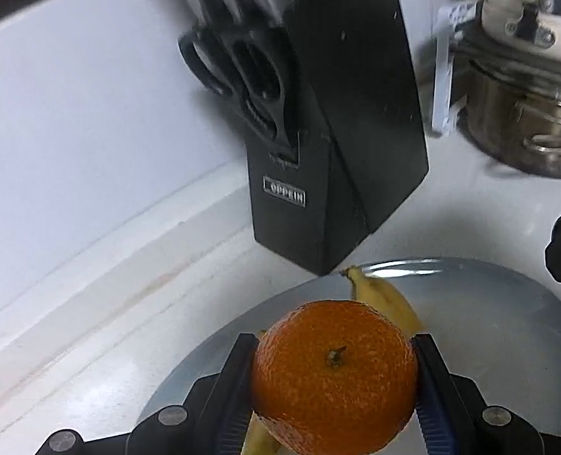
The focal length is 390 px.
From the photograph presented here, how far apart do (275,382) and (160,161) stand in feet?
0.812

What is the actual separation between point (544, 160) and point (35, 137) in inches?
18.60

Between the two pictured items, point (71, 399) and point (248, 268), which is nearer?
point (71, 399)

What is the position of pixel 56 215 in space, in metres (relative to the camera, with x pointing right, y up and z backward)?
(-0.170, 0.011, -0.258)

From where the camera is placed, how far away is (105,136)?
259 millimetres

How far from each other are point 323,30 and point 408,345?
0.169m

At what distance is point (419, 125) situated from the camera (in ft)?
1.053

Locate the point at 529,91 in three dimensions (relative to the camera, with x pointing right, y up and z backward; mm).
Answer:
(249, 145, -321)

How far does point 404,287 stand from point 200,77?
0.669ft

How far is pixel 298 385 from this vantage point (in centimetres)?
8.6

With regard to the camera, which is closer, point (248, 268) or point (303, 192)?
point (303, 192)

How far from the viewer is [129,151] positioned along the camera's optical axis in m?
0.277

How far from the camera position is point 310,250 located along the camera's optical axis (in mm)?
300

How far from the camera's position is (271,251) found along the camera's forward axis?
1.106 ft

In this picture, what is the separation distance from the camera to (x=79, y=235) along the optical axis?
0.279 m

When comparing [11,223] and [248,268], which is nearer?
[11,223]

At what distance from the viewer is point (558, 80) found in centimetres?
29.0

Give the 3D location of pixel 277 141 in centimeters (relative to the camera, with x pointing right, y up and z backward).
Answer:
(-0.2, 5.8, -25.9)

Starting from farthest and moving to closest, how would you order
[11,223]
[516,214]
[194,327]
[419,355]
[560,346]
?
[516,214], [194,327], [11,223], [560,346], [419,355]

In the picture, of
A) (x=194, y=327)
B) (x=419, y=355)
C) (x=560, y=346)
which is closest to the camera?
(x=419, y=355)

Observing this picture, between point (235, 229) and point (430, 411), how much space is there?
29.5cm

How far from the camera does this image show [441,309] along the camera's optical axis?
0.841 ft

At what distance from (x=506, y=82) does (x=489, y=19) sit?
79 millimetres
